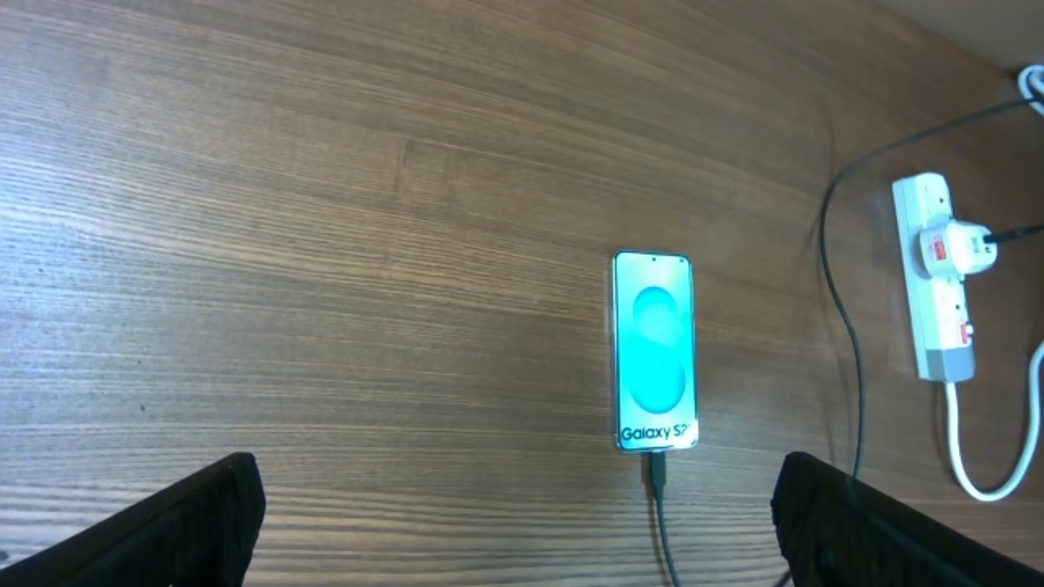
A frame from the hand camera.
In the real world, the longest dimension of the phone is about 14.7 centimetres.
